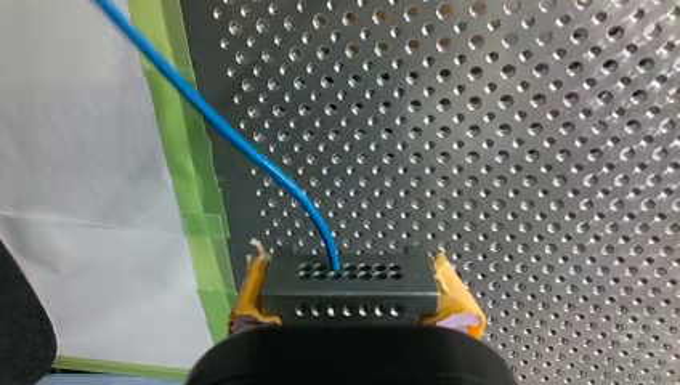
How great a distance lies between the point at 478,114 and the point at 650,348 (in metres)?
0.262

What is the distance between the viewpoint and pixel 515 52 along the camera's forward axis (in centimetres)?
30.7

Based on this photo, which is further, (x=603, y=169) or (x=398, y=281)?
(x=603, y=169)

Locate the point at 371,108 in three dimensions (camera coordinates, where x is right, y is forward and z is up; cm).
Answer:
(2.1, 34.5, 7.0)

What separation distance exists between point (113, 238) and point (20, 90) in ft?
0.502

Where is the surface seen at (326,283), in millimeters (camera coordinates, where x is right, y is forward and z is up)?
(-4, 113, -18)

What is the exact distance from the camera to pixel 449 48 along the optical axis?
0.314m

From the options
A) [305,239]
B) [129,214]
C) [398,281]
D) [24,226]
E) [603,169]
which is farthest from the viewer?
[24,226]

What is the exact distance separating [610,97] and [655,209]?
0.094 metres

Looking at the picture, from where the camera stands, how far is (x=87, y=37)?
36.3 cm

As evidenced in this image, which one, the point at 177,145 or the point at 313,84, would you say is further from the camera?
the point at 177,145

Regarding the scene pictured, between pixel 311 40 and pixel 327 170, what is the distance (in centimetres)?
10.1

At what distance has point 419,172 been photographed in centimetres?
36.5

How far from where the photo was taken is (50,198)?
1.536ft

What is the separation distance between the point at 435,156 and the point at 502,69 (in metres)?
0.075

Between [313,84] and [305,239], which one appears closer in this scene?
[313,84]

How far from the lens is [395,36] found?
317 mm

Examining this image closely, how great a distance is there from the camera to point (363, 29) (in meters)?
0.318

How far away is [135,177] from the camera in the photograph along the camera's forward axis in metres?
0.427

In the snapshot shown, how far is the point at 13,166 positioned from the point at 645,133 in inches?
20.87

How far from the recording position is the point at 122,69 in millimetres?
371

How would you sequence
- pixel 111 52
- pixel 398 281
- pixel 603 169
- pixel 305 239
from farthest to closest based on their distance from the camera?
pixel 305 239, pixel 111 52, pixel 603 169, pixel 398 281

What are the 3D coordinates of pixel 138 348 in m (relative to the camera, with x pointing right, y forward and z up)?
(-0.235, 0.560, -0.165)
